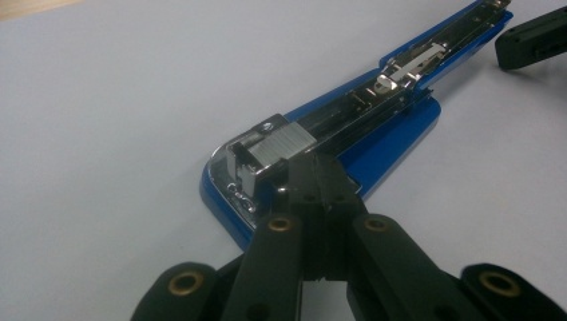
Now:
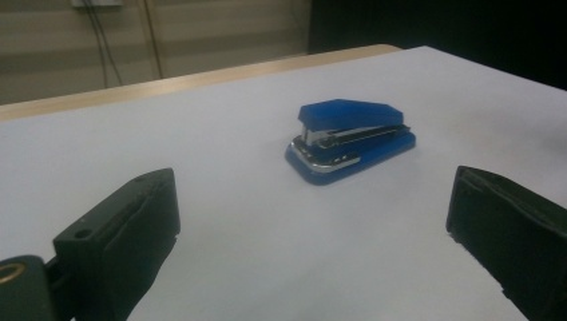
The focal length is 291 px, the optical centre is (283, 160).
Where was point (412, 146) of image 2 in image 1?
[435, 123]
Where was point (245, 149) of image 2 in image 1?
[110, 183]
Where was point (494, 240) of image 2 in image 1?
on the gripper
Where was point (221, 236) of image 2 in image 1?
out of view
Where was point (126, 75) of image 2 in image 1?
out of view
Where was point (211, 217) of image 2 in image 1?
out of view
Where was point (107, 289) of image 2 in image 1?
on the gripper
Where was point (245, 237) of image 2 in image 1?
out of view
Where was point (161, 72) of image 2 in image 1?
out of view
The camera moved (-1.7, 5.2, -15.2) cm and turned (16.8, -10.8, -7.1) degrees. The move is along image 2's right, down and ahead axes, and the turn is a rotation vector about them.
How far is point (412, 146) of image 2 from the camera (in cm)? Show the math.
Same point in image 1: (435, 123)
Lens distortion: small
Without the rotation = (435, 123) rotated by (-16.8, 10.8, 7.1) degrees = (515, 236)
Disparity in x = 515 − 412 = 103 px
Pixels from centre = 515 − 283 = 232 px
Depth = (focal length × move right − pixels from centre × move ahead) / disparity = (291 × (-1.7) − 232 × (-15.2)) / 103 = (-494.7 − (-3526.4)) / 103 = 3031.7 / 103 = 29.4 cm
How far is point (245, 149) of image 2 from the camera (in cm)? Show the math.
Same point in image 1: (110, 183)
Lens distortion: small
Without the rotation = (110, 183) rotated by (-16.8, 10.8, 7.1) degrees = (164, 249)
Disparity in y = 249 − 149 = 100 px
Pixels from centre = 249 − 160 = 89 px
Depth = (focal length × move down − pixels from centre × move ahead) / disparity = (291 × 5.2 − 89 × (-15.2)) / 100 = (1513.2 − (-1352.8)) / 100 = 2866 / 100 = 28.7 cm
